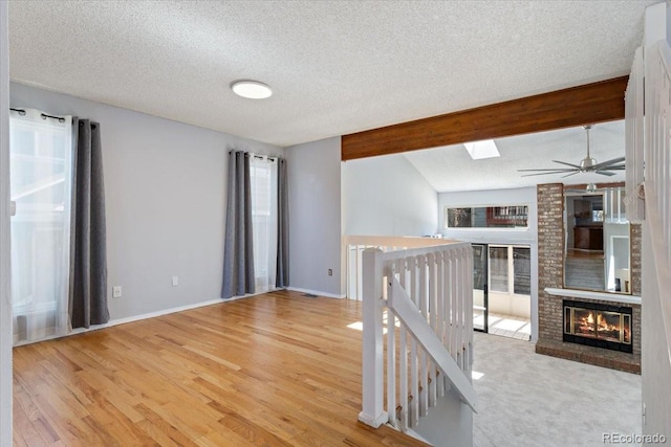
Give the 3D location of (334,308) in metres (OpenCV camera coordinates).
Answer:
(-0.01, 1.08, 4.17)

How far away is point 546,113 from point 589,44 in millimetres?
969

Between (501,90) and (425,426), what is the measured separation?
3062 mm

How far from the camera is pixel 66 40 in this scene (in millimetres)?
2316

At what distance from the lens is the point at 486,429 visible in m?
3.68

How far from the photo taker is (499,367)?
493 cm

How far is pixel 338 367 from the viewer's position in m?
2.47

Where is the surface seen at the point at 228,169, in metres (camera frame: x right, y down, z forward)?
(-1.51, -0.76, 4.58)

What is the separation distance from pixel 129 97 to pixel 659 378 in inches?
182

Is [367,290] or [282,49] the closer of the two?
[367,290]

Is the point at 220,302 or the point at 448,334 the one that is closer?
the point at 448,334

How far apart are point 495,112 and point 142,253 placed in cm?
426

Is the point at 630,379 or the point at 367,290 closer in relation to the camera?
the point at 367,290

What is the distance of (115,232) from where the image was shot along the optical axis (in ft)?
11.5

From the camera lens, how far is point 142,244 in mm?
3727

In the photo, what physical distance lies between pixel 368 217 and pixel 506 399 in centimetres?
328

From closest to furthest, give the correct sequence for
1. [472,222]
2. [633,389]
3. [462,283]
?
[462,283]
[633,389]
[472,222]

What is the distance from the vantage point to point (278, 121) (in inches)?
162

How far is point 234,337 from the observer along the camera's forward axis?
10.1 feet

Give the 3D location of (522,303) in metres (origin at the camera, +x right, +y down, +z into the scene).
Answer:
(4.85, 2.07, 8.47)

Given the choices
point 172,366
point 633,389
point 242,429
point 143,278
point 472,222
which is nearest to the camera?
point 242,429

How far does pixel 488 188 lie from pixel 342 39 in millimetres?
7612

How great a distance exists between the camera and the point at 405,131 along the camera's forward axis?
4270 mm
